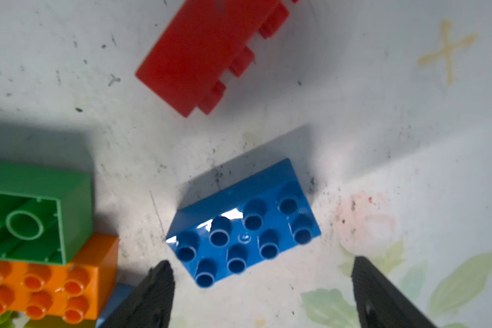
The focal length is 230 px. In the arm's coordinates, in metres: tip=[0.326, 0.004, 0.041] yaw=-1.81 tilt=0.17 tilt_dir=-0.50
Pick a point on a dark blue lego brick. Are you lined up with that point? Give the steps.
Dark blue lego brick: at (232, 231)
Where the gripper would land: (257, 248)
Error right in the image ~ -0.011 m
Error up in the image ~ 0.007 m
Image right, in the arm's axes = (cos(yaw), sin(yaw)) = (cos(-1.81), sin(-1.81)) = (-0.237, -0.972)
Image up, in the arm's axes = (-sin(yaw), cos(yaw)) = (0.972, -0.237)
Move = error right * image right + error up * image up = -0.011 * (-0.237, -0.972) + 0.007 * (0.972, -0.237) = (0.009, 0.009) m
Goal = tip + move = (0.326, 0.004) + (0.009, 0.009) = (0.335, 0.013) m
Length of the move = sqrt(0.009**2 + 0.009**2) = 0.013 m
Lined up (within 0.02 m)? 0.013 < 0.02, so yes
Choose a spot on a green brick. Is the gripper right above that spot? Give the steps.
Green brick: at (2, 211)
Where the gripper would land: (257, 248)
Error right in the image ~ -0.102 m
Error up in the image ~ 0.021 m
Image right, in the arm's axes = (cos(yaw), sin(yaw)) = (cos(-1.81), sin(-1.81)) = (-0.237, -0.972)
Image up, in the arm's axes = (-sin(yaw), cos(yaw)) = (0.972, -0.237)
Move = error right * image right + error up * image up = -0.102 * (-0.237, -0.972) + 0.021 * (0.972, -0.237) = (0.045, 0.094) m
Goal = tip + move = (0.326, 0.004) + (0.045, 0.094) = (0.371, 0.098) m
Length of the move = sqrt(0.045**2 + 0.094**2) = 0.104 m
Lined up (within 0.02 m)? 0.104 >= 0.02, so no
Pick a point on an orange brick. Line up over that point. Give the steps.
Orange brick: at (66, 291)
Where the gripper would land: (257, 248)
Error right in the image ~ -0.084 m
Error up in the image ~ -0.015 m
Image right, in the arm's axes = (cos(yaw), sin(yaw)) = (cos(-1.81), sin(-1.81)) = (-0.237, -0.972)
Image up, in the arm's axes = (-sin(yaw), cos(yaw)) = (0.972, -0.237)
Move = error right * image right + error up * image up = -0.084 * (-0.237, -0.972) + (-0.015) * (0.972, -0.237) = (0.005, 0.085) m
Goal = tip + move = (0.326, 0.004) + (0.005, 0.085) = (0.331, 0.089) m
Length of the move = sqrt(0.005**2 + 0.085**2) = 0.085 m
Lined up to begin with (within 0.02 m)? 0.085 >= 0.02, so no
